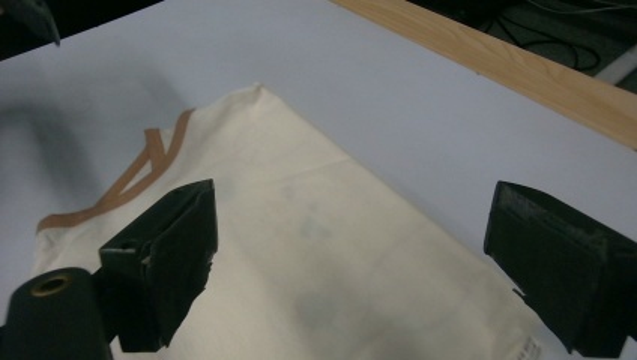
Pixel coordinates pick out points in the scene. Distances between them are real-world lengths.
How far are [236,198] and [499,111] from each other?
0.225m

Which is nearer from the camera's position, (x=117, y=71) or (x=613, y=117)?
(x=613, y=117)

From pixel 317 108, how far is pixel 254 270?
15.3 cm

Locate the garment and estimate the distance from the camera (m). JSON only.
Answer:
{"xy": [316, 240], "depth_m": 0.214}

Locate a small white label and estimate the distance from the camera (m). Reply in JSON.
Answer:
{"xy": [528, 345], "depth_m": 0.168}

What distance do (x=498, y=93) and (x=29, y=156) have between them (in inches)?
16.37

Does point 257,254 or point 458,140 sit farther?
point 458,140

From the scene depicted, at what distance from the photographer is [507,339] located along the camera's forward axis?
0.171 m

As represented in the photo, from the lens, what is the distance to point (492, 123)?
10.41 inches

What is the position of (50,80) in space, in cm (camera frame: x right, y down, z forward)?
(-29.3, -10.9, 35.4)

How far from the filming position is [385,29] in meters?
0.364

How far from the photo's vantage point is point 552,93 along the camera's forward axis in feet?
1.020

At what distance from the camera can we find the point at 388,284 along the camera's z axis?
193 mm

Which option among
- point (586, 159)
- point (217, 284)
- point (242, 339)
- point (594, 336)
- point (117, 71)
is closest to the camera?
point (594, 336)

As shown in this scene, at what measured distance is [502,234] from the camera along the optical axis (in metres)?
0.086

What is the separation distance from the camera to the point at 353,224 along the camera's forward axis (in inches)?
8.61

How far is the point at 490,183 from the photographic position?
230mm

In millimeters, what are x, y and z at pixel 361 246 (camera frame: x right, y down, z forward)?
(28, 43, 209)

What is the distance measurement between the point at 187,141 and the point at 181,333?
0.157 m
